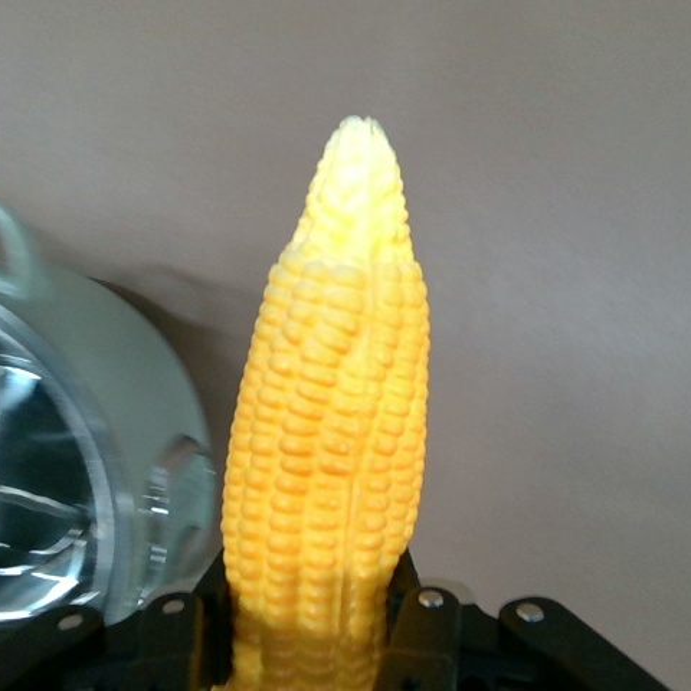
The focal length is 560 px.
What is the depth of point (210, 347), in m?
0.361
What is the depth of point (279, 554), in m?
0.112
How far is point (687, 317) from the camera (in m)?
0.352
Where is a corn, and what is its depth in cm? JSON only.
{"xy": [327, 435], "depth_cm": 11.1}
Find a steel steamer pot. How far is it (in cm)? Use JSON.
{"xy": [45, 346], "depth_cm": 23.0}
